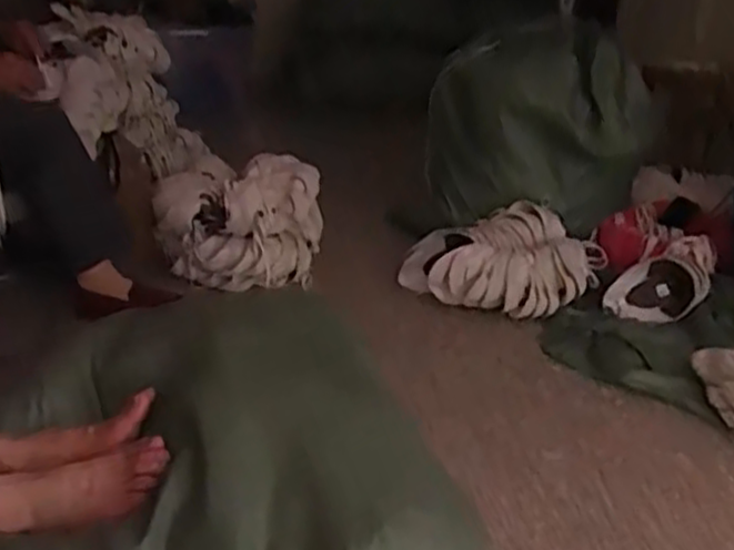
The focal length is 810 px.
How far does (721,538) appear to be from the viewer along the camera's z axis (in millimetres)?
1198

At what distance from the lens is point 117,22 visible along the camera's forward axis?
56.94 inches

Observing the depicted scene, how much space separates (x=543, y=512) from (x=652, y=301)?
0.75m

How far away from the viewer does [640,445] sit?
54.96 inches

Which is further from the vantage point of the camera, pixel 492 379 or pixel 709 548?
pixel 492 379

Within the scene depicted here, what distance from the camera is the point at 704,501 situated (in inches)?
50.21

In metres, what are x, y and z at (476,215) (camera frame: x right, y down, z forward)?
(0.265, -0.143, 1.962)

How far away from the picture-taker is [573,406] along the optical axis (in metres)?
1.51

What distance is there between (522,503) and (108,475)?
641 mm

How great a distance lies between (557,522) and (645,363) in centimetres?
52.8

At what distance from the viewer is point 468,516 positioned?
84.7 cm

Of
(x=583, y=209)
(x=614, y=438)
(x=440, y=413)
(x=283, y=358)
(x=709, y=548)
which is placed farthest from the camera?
(x=583, y=209)

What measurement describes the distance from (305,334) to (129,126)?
0.82 meters

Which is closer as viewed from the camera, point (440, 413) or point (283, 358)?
point (283, 358)

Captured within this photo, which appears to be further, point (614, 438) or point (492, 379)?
point (492, 379)

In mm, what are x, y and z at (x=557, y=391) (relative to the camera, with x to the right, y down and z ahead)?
(364, 223, 1555)

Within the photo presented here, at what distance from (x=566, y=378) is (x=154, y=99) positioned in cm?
101.7

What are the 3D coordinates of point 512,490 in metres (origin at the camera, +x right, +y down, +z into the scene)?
(0.228, 0.338, 1.275)

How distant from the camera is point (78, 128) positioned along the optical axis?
4.423 ft

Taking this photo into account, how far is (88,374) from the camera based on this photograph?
3.254ft

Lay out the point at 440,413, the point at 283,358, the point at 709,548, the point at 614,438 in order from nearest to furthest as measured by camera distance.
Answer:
the point at 283,358, the point at 709,548, the point at 614,438, the point at 440,413

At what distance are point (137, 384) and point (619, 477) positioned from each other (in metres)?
0.78

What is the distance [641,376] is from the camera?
1.59m
